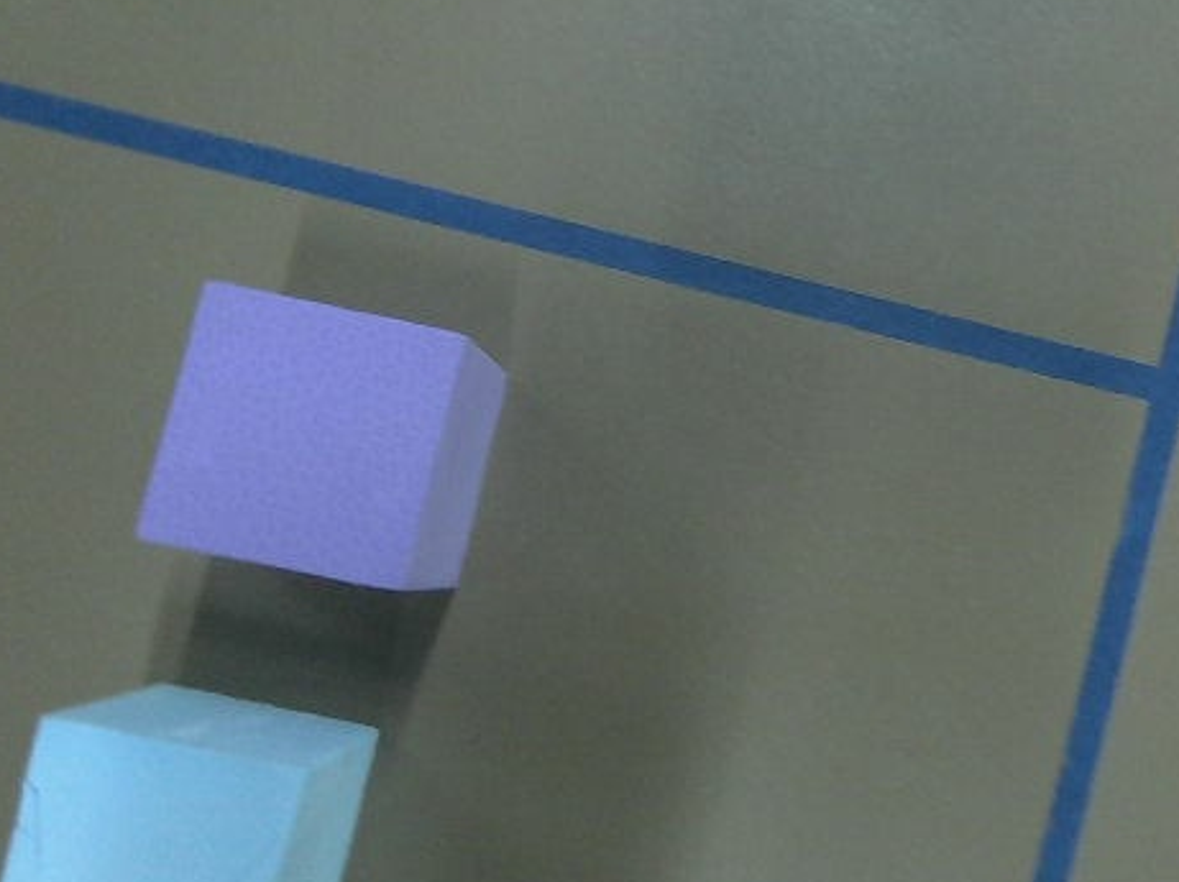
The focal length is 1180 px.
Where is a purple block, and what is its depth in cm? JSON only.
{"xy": [323, 435], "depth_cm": 26.5}
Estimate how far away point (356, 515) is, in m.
0.26
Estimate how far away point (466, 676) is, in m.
0.32
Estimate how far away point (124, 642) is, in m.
0.32
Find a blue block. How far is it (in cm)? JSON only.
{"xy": [175, 857], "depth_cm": 26.0}
